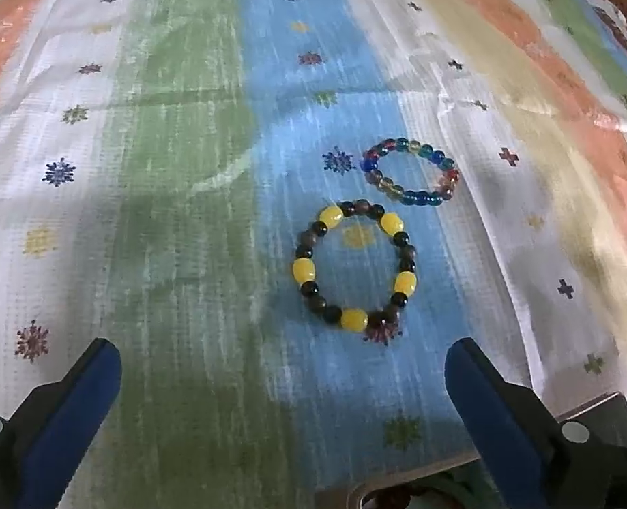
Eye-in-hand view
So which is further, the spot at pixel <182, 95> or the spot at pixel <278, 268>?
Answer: spot at pixel <182, 95>
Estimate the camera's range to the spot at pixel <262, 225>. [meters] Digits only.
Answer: 0.245
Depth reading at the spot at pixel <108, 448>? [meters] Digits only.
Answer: 0.161
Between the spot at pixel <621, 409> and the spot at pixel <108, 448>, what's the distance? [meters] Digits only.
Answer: 0.240
